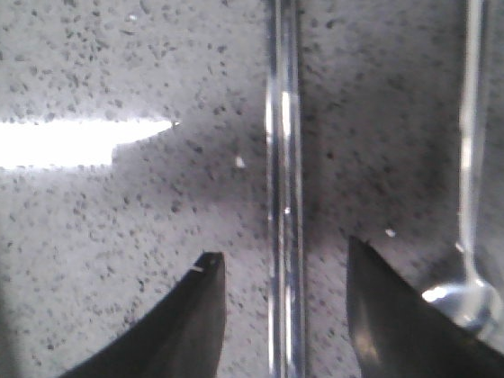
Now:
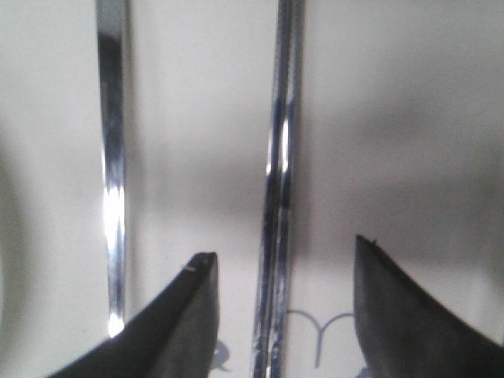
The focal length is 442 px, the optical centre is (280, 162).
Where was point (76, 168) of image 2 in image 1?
out of view
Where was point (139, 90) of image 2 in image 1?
out of view
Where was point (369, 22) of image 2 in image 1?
out of view
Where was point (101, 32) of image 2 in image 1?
out of view
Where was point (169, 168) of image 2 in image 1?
out of view
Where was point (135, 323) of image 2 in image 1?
on the gripper
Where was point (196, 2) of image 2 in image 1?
out of view
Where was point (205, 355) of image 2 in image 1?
on the gripper
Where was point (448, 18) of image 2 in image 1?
out of view
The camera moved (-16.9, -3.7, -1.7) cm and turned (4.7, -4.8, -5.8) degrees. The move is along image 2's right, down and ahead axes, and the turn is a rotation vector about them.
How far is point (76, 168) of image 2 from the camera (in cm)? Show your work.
In image 1: out of view, so can't triangulate
Estimated depth ≈ 15.5 cm
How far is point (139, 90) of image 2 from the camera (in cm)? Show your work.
In image 1: out of view, so can't triangulate
Estimated depth ≈ 14.9 cm
